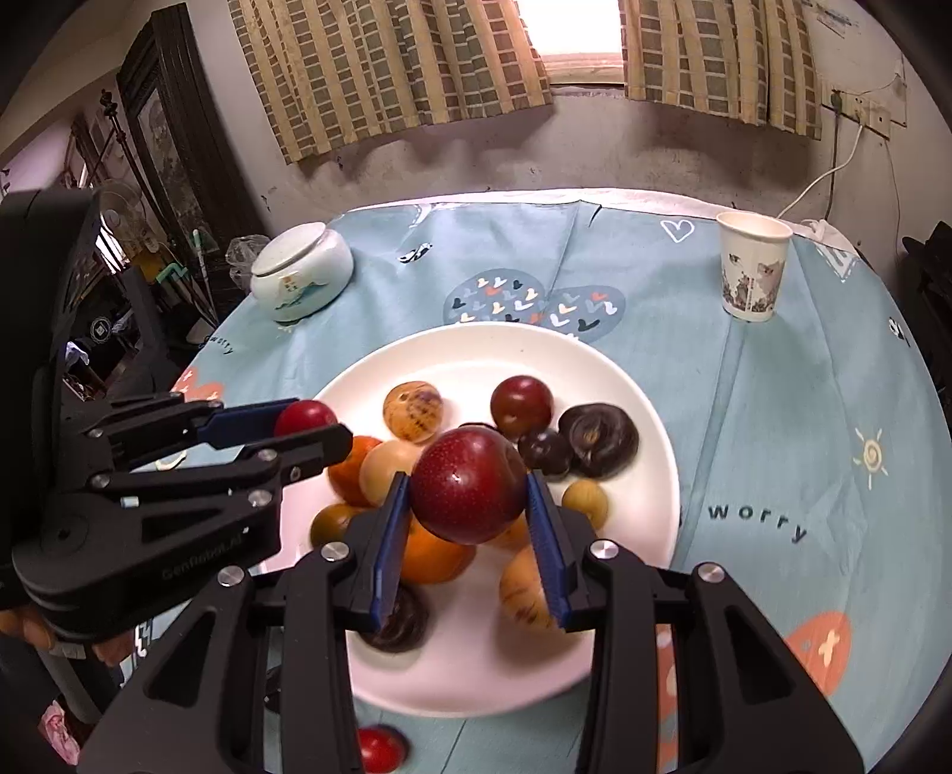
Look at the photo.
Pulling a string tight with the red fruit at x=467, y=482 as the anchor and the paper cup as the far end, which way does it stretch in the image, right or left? right
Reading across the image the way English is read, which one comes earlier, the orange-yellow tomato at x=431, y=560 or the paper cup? the orange-yellow tomato
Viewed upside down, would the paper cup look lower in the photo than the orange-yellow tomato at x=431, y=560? yes
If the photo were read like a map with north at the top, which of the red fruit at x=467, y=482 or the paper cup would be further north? the paper cup
